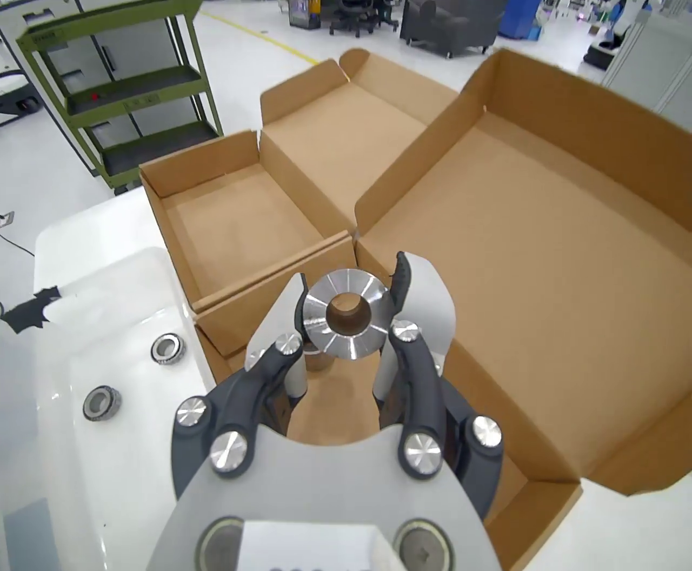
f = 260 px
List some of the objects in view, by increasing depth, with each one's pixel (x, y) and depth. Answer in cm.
- brown cardboard box: [553, 208]; 22.4 cm
- brown cardboard box: [236, 220]; 43.2 cm
- brown cardboard box: [343, 124]; 43.7 cm
- green utility cart: [82, 112]; 103.7 cm
- gray metal cabinet: [79, 64]; 109.7 cm
- gray metal cabinet: [144, 47]; 118.7 cm
- dark gray armchair: [450, 27]; 235.0 cm

